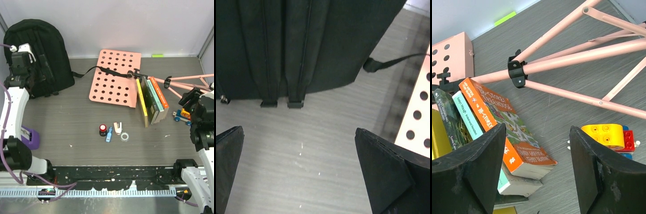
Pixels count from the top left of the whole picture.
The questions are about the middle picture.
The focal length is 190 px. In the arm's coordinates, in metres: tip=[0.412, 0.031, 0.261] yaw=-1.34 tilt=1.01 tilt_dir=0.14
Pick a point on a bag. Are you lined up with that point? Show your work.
Bag: at (247, 40)
Spot straight below the gripper: (281, 132)
Error right in the picture ≈ -0.052 m
Error up in the picture ≈ 0.107 m
Picture right, in the arm's axes = (cos(yaw), sin(yaw)) = (cos(-1.34), sin(-1.34)) = (0.229, -0.973)
Picture up, in the arm's axes = (-sin(yaw), cos(yaw)) = (0.973, 0.229)
Move = error right * picture right + error up * picture up = -0.052 * (0.229, -0.973) + 0.107 * (0.973, 0.229) = (0.092, 0.075) m
New position = tip + move = (0.412, 0.031) + (0.092, 0.075) = (0.504, 0.106) m
Length of the move = sqrt(0.092^2 + 0.075^2) = 0.119 m
Lined up (within 0.02 m)? 0.119 >= 0.02, so no
